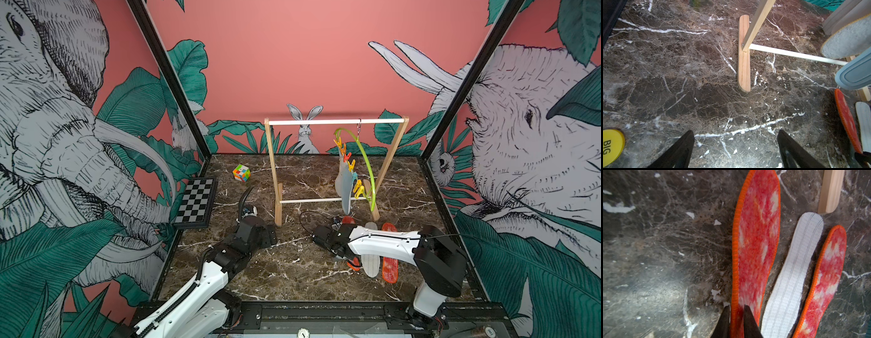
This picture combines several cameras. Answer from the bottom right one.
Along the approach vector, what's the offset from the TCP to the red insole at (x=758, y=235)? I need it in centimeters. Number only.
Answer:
5.2
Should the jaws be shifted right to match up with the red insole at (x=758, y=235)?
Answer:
yes
